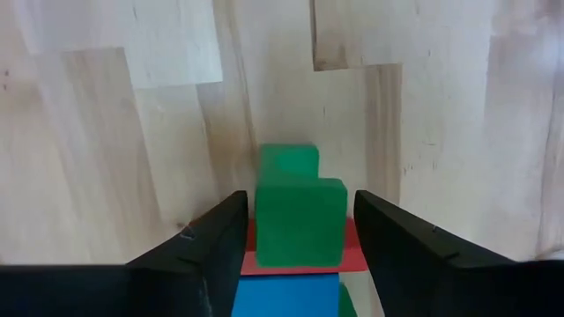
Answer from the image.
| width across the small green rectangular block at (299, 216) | 3 cm |
